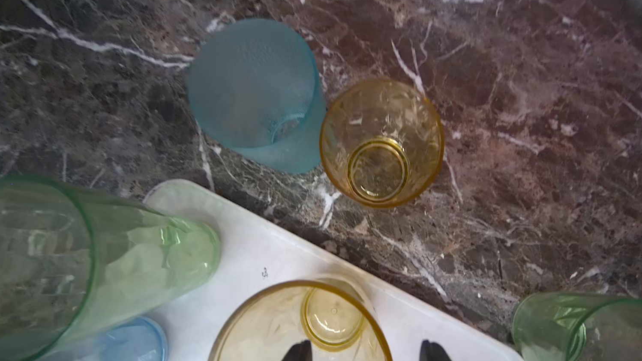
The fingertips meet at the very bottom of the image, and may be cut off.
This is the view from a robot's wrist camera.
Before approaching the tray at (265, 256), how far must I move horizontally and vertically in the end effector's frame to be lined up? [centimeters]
You'd move 8.8 cm left and 8.3 cm down.

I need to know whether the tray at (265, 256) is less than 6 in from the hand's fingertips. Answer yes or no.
No.

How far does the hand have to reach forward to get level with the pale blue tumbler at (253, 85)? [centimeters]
12.5 cm along the approach axis.

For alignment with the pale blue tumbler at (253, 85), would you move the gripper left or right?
left

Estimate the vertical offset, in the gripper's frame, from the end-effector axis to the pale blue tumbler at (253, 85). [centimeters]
It's 6.4 cm up in the gripper's frame.

